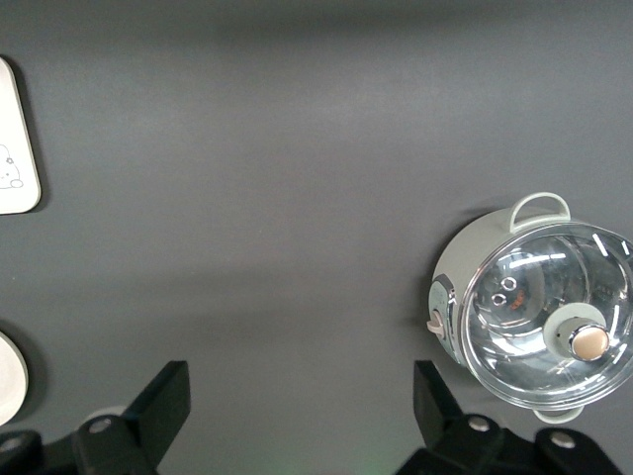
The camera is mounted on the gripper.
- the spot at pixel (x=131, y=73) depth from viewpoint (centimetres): 52.0
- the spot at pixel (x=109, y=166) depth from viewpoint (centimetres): 54.6
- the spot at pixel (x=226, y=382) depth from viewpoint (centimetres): 61.6
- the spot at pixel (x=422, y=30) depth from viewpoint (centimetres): 50.5
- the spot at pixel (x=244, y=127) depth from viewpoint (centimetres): 53.3
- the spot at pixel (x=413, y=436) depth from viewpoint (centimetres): 63.5
